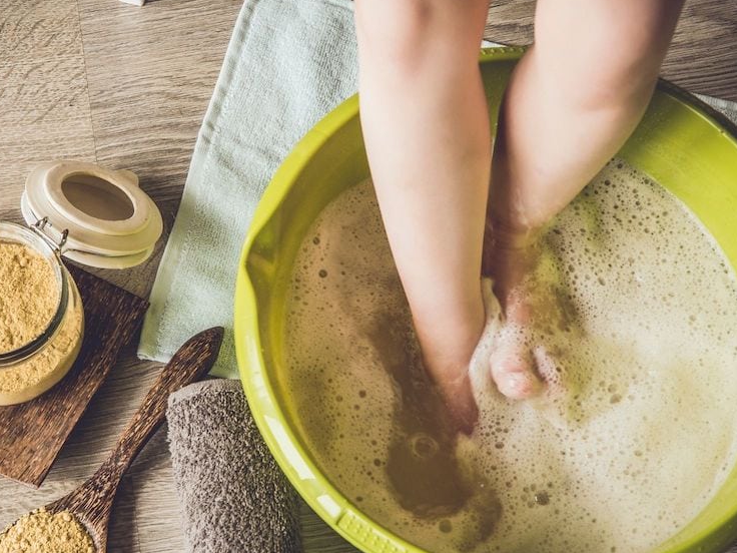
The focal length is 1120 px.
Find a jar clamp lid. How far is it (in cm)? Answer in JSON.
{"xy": [92, 212], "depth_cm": 78.1}
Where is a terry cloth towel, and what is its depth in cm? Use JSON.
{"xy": [237, 532], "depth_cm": 71.2}
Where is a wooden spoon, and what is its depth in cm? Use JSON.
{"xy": [117, 462], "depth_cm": 75.8}
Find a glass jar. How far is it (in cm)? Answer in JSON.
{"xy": [0, 366], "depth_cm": 70.5}
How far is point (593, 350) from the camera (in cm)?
78.3
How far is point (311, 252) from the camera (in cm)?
75.7
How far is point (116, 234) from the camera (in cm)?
75.2
